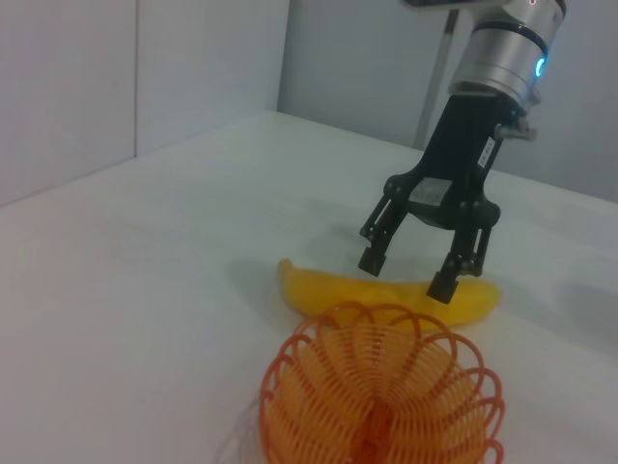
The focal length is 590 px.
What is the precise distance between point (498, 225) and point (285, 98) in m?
0.466

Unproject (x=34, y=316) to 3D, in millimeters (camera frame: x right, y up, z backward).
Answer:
(-181, -55, -402)

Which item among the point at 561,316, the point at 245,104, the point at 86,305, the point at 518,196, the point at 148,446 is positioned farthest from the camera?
the point at 245,104

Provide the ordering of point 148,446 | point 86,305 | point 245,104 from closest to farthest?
point 148,446 → point 86,305 → point 245,104

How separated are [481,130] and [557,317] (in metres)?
0.191

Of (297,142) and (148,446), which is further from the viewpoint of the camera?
(297,142)

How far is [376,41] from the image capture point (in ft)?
2.966

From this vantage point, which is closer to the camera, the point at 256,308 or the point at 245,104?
the point at 256,308

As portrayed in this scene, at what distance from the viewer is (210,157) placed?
730mm

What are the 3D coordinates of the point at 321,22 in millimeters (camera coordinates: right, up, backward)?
(29, 332, -926)

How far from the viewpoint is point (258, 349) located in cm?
40.6

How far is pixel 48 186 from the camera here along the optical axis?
0.574 m

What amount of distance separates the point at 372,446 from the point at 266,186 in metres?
0.396

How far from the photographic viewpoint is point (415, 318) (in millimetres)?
386

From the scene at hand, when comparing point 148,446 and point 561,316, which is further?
point 561,316

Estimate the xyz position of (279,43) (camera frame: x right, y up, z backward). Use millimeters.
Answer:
(-36, 301, -932)

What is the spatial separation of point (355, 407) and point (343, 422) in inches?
0.60

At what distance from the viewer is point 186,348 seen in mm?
395

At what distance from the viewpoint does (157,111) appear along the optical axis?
694mm

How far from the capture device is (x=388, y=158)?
0.840 metres

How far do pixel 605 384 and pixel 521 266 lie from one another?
172 mm

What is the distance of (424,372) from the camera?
37.2 cm

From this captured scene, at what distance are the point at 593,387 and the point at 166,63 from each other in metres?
0.539
